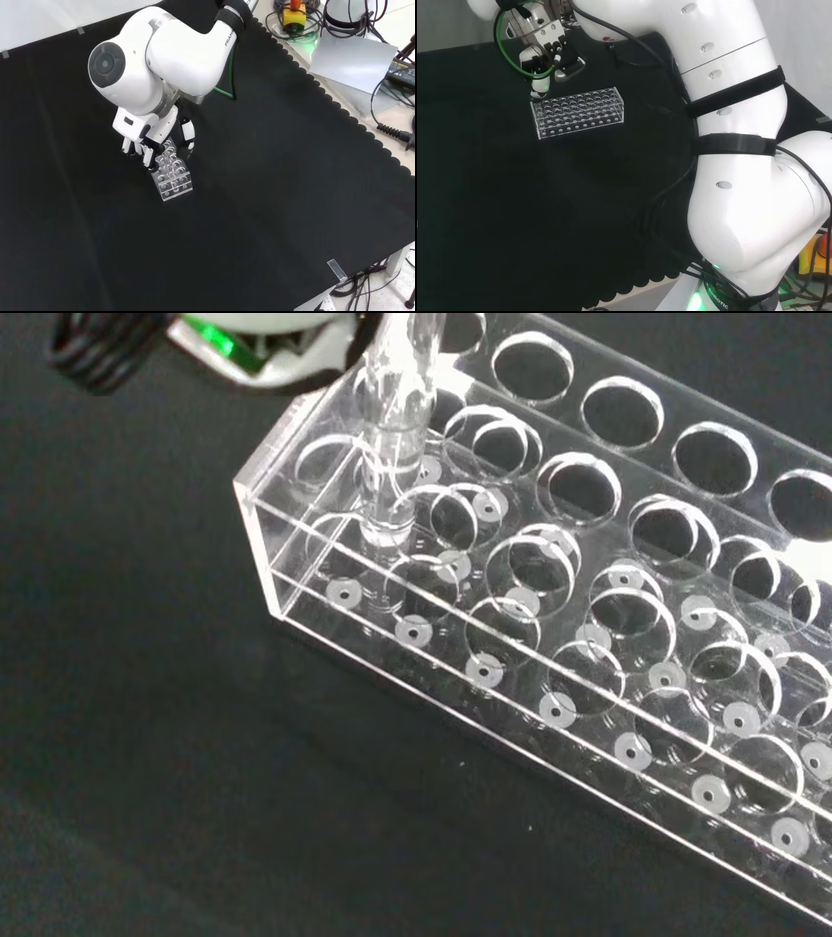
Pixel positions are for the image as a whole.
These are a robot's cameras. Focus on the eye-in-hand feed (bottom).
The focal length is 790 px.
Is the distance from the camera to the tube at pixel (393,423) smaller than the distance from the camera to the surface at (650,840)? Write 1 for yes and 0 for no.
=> 1
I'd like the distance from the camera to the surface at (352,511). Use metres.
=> approximately 0.203 metres
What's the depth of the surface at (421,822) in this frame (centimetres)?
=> approximately 22.0 centimetres
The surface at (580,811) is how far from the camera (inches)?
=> approximately 8.9 inches
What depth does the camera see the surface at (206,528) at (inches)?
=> approximately 9.7 inches
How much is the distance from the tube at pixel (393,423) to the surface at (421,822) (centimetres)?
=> approximately 10.9 centimetres
